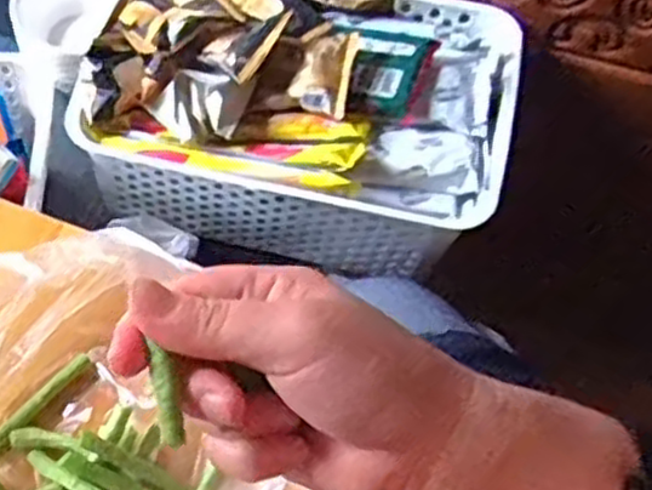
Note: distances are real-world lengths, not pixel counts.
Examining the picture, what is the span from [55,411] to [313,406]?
0.18m

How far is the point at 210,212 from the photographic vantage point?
0.66 meters

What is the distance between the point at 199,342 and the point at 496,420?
0.10 meters

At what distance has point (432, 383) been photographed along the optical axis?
299 mm

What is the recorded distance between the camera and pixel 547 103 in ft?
2.62

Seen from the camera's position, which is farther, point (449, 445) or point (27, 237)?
point (27, 237)

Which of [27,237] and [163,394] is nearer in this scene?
[163,394]

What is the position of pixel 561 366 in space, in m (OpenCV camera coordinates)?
(0.271, 0.150, 1.072)

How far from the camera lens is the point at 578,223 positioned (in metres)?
0.90

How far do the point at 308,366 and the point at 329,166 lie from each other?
13.06 inches

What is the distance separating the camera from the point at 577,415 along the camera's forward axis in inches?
12.83

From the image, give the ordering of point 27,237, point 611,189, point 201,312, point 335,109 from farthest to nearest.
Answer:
point 611,189 > point 335,109 > point 27,237 > point 201,312

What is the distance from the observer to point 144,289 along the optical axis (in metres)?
0.29

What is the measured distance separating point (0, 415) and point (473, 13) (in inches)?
19.32

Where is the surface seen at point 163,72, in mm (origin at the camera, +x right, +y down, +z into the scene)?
(-127, -132, 660)

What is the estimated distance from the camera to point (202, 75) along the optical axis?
60.6 centimetres

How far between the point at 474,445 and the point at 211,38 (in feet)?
1.37

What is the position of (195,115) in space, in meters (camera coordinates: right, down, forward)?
(-0.094, -0.090, 0.610)

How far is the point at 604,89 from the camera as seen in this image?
75.7cm

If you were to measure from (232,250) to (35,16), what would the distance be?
10.55 inches

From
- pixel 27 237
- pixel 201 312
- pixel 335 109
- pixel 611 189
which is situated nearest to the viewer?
pixel 201 312

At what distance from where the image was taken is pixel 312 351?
0.28 m

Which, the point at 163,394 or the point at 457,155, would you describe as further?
the point at 457,155
